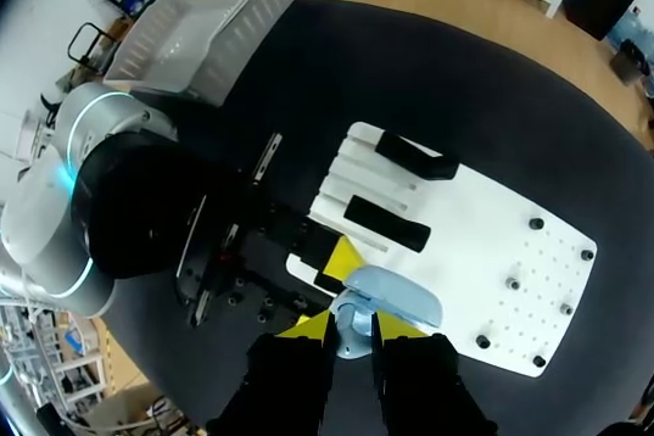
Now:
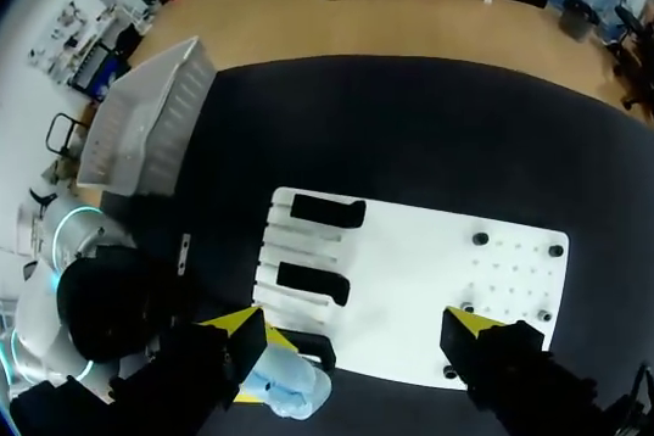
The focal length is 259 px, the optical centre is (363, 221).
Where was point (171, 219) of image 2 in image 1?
[217, 130]
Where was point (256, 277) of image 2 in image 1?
[311, 206]
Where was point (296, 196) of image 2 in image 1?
[384, 134]
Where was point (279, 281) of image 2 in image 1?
[346, 215]
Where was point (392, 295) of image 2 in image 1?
[451, 255]
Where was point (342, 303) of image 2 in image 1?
[418, 250]
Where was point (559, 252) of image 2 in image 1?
[589, 257]
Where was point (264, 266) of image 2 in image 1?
[324, 197]
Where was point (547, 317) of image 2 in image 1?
[568, 311]
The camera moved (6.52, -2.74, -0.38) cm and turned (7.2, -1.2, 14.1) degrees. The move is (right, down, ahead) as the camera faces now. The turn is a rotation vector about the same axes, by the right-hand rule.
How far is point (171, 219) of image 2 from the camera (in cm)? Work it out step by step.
In image 1: (217, 130)
Lens distortion: too large to triangulate
Depth ≈ 28.2 cm
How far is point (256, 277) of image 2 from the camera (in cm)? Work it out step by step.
In image 1: (311, 206)
Lens distortion: too large to triangulate
Depth ≈ 23.8 cm
